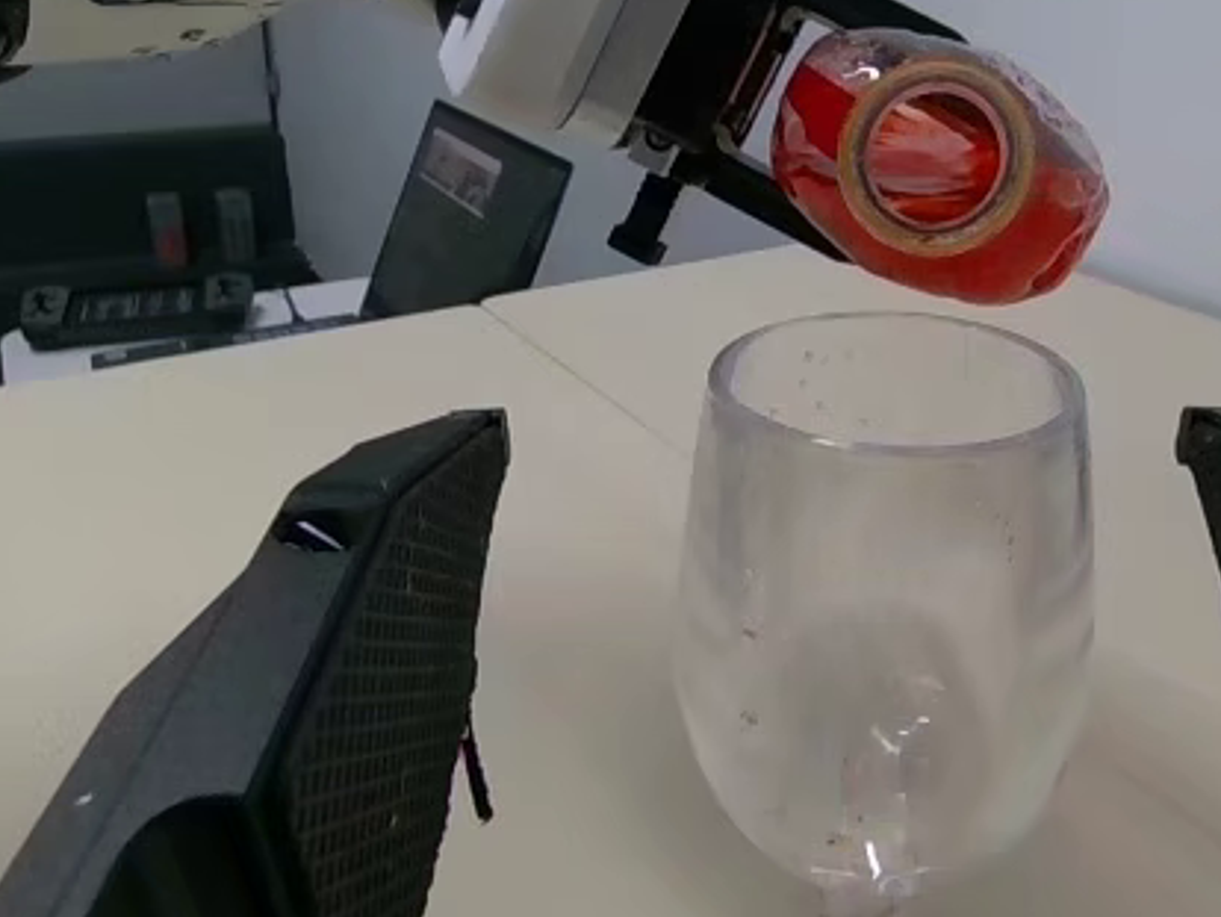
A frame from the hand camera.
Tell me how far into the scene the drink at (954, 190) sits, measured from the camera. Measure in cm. 21.0
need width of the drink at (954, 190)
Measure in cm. 4.4
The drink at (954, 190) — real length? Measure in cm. 6.6
